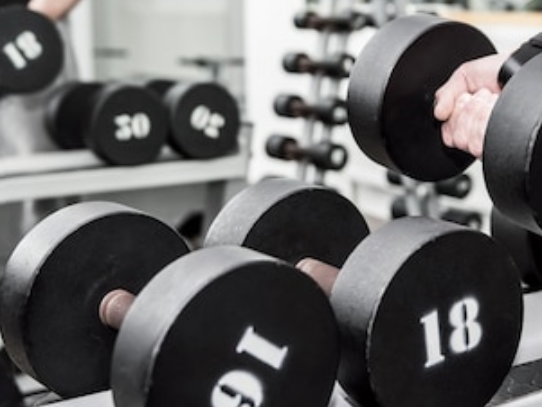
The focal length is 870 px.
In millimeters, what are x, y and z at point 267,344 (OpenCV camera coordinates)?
(-2, 113, 704)

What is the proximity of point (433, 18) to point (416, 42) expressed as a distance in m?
0.04

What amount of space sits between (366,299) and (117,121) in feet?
5.22

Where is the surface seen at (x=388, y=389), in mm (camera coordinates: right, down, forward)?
(103, 163, 765)

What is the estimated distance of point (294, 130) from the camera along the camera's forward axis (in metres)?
3.68

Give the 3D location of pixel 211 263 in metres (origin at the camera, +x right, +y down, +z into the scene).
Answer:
(-0.05, 0.05, 0.69)

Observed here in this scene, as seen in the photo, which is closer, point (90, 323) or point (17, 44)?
point (90, 323)

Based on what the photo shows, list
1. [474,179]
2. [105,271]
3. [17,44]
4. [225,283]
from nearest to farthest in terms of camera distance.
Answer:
[225,283] → [105,271] → [17,44] → [474,179]

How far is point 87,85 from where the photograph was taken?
2341 mm

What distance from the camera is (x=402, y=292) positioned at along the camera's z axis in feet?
2.47

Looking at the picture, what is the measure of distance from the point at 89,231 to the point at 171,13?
2.96 m

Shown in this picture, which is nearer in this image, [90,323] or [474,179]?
[90,323]

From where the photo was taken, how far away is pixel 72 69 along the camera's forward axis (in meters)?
2.47

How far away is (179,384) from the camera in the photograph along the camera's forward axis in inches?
26.6

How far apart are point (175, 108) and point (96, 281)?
154cm

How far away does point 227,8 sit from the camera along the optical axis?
373 centimetres

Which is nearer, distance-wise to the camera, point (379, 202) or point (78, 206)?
point (78, 206)

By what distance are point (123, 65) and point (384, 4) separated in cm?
142

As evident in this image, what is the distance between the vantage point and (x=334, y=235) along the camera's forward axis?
3.17ft

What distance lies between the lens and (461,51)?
0.99 meters

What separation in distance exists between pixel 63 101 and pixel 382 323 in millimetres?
1753

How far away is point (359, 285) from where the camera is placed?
0.76 meters

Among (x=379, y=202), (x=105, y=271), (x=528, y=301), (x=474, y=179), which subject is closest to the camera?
(x=105, y=271)
